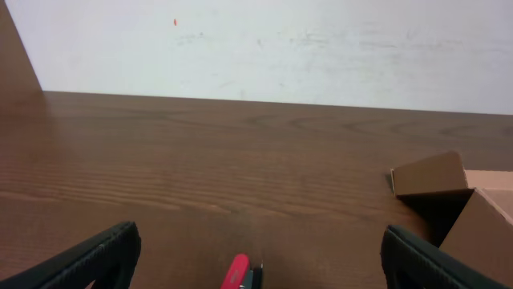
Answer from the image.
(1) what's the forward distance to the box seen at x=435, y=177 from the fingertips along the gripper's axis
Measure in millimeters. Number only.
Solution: 167
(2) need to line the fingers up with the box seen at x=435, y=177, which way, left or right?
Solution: right
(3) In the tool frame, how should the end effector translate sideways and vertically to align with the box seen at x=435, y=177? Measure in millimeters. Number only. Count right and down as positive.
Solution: [194, 83]
